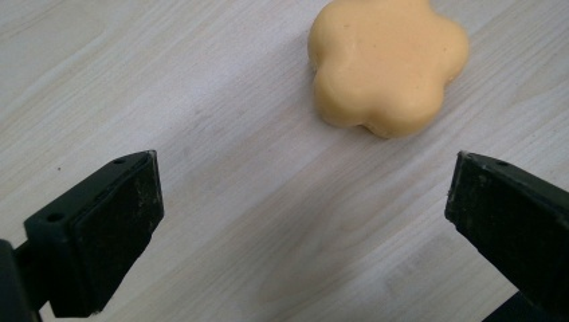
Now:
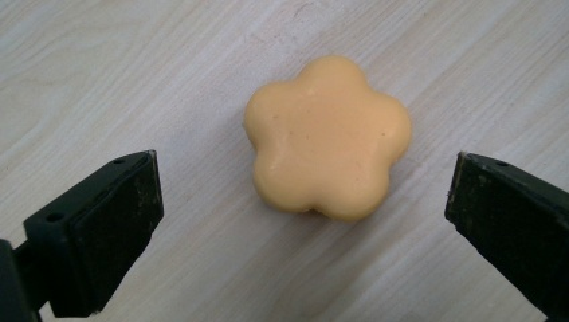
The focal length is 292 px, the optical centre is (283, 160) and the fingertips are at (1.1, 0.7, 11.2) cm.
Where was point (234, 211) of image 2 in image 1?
[284, 128]
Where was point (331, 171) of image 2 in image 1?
[394, 78]
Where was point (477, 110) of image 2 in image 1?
[521, 57]
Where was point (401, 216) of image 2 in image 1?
[441, 147]
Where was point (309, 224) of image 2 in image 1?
[356, 145]
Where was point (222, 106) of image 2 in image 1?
[280, 32]
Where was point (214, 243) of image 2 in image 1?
[262, 156]
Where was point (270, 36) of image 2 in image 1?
out of view
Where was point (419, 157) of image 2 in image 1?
[462, 95]
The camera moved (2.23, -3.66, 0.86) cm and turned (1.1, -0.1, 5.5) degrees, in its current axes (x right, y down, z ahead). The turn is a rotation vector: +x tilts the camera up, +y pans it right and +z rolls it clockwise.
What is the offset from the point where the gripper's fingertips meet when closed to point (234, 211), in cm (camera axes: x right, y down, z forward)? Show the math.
Match in image 1: (284, 128)
Lens distortion: small
With the camera's turn undone = (284, 128) rotated by (-1.1, 0.1, -5.5) degrees = (282, 134)
Parallax in y = 134 − 211 = -77 px
Pixels from centre = 134 − 160 = -26 px
Depth = (focal length × move down − pixels from centre × move ahead) / parallax = (292 × (-3.66) − (-26) × 0.86) / (-77) = (-1068.72 − (-22.36)) / (-77) = -1046.36 / (-77) = 13.6 cm
Right of the camera = (x − centre x) × depth / focal length = (234 − 283) × 13.6 / 292 = -2.3 cm
Down from the camera = (y − centre y) × depth / focal length = (211 − 160) × 13.6 / 292 = 2.4 cm
Offset = (right, down, depth) − fingertips = (-2.3, 2.4, 13.6) − (1.1, 0.7, 11.2) = (-3.4, 1.7, 2.4) cm
If I closed now, would that point be between the fingertips? no
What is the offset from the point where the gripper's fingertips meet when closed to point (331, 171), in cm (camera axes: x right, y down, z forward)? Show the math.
Match in image 1: (394, 78)
Lens distortion: small
With the camera's turn undone = (394, 78) rotated by (-1.1, 0.1, -5.5) degrees = (386, 74)
Parallax in y = 74 − 171 = -97 px
Pixels from centre = 74 − 160 = -86 px
Depth = (focal length × move down − pixels from centre × move ahead) / parallax = (292 × (-3.66) − (-86) × 0.86) / (-97) = (-1068.72 − (-73.96)) / (-97) = -994.76 / (-97) = 10.3 cm
Right of the camera = (x − centre x) × depth / focal length = (331 − 283) × 10.3 / 292 = 1.7 cm
Down from the camera = (y − centre y) × depth / focal length = (171 − 160) × 10.3 / 292 = 0.4 cm
Offset = (right, down, depth) − fingertips = (1.7, 0.4, 10.3) − (1.1, 0.7, 11.2) = (0.6, -0.3, -0.9) cm
If I closed now, would that point be between the fingertips? yes
